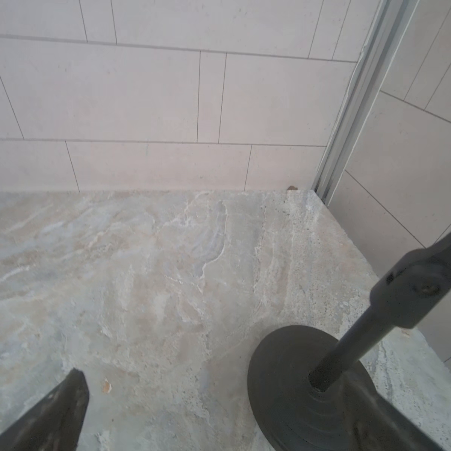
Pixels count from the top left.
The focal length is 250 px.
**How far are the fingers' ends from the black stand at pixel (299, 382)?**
About 17.0 cm from the black stand at pixel (299, 382).

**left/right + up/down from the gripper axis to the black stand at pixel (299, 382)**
The in-plane displacement from the gripper axis to the black stand at pixel (299, 382) amounts to 7.8 cm right and 12.2 cm down.

